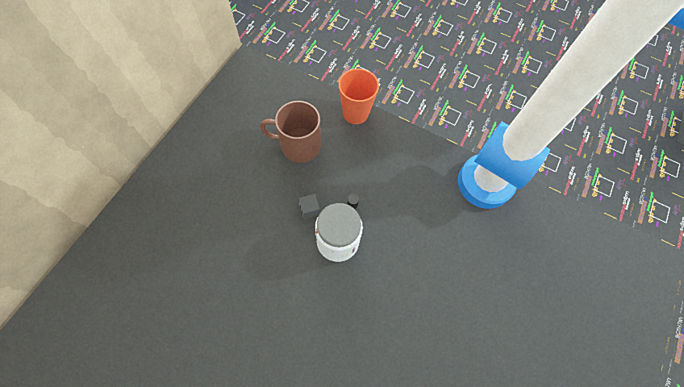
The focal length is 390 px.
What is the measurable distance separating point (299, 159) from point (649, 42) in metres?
2.455

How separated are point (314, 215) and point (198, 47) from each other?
1.448ft

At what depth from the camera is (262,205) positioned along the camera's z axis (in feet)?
2.575

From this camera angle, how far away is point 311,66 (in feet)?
6.835

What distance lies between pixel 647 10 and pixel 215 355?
0.770m

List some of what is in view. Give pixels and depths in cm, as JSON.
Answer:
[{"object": "cup", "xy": [357, 89], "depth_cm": 84.5}, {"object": "cube", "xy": [309, 206], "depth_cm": 75.0}, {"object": "mug", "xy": [297, 125], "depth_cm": 84.0}, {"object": "jar", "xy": [338, 231], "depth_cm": 64.9}]

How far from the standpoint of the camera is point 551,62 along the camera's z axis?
2140 millimetres

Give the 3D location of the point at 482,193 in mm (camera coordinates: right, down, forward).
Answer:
(280, 1, 771)

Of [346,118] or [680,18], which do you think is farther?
[346,118]

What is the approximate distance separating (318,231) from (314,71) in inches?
62.79

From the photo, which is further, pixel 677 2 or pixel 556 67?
pixel 556 67

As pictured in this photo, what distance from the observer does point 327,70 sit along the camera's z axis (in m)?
2.076

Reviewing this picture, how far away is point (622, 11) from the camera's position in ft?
1.388

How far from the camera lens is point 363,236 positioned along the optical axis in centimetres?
76.7

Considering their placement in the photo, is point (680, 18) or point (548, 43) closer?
point (680, 18)

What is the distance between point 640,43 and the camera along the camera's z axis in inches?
17.38

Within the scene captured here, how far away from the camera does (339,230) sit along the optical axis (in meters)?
0.650

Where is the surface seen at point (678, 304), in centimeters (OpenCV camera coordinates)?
(144.1, 47.5, 165.9)
